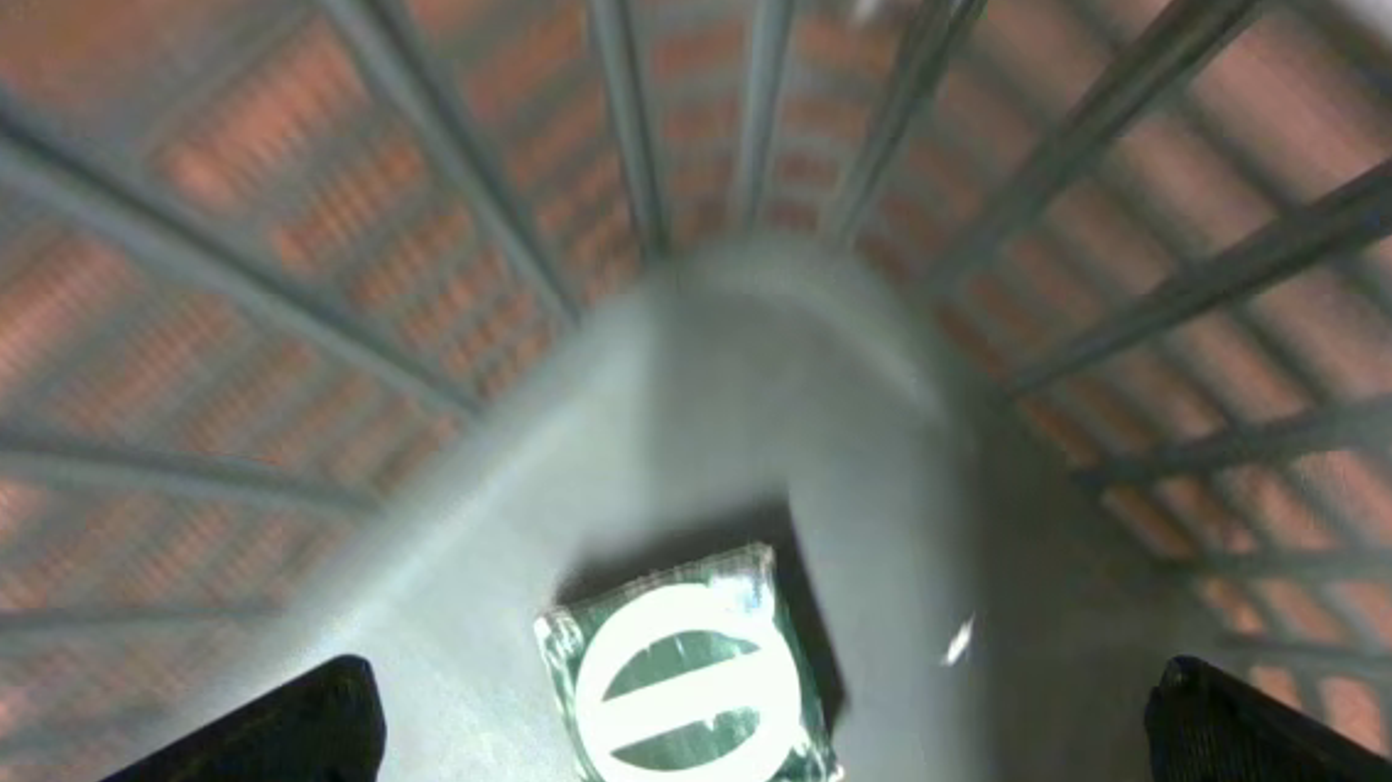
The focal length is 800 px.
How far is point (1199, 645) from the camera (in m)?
0.24
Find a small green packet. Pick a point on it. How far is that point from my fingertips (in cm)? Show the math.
Where the fingertips would meet: at (750, 704), depth ≈ 9.5 cm
Small green packet: at (680, 670), depth ≈ 20.6 cm
Ahead = object depth - fingertip depth = 20.6 - 9.5 = 11.1 cm
Right of the fingertips ≈ -1.9 cm
Down from the fingertips ≈ 3.1 cm
Total distance = sqrt(ahead^2 + right^2 + down^2) = sqrt(11.1^2 + (-1.9)^2 + 3.1^2) = 11.7 cm
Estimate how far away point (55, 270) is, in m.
0.10
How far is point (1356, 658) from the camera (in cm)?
18.4
